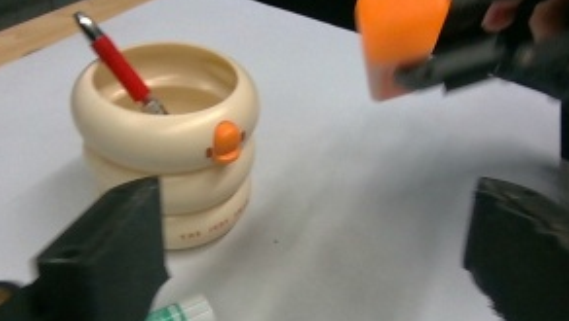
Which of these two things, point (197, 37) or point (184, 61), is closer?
point (184, 61)

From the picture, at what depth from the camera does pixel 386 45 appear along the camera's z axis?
166 mm

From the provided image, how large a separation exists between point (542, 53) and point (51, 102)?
0.36 m

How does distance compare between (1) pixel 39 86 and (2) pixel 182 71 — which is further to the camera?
(1) pixel 39 86

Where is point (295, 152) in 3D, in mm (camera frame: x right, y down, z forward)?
(9, -6, 357)

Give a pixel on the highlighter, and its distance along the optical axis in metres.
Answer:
(404,22), 0.159 metres

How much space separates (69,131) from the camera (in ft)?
1.12

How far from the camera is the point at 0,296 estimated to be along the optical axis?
63 millimetres

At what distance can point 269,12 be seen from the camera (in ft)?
1.88

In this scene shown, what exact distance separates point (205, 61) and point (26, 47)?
315mm

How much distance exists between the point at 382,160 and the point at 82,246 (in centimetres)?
31.9

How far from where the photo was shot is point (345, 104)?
0.42 m

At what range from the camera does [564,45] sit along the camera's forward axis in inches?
6.43

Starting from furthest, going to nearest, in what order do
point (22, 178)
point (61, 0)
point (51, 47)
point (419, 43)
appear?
1. point (61, 0)
2. point (51, 47)
3. point (22, 178)
4. point (419, 43)

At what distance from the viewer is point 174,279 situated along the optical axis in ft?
0.82

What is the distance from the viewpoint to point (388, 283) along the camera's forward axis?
26.8 centimetres

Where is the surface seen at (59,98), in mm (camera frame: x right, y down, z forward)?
(-198, -55, 371)

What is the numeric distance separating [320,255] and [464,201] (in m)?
0.14
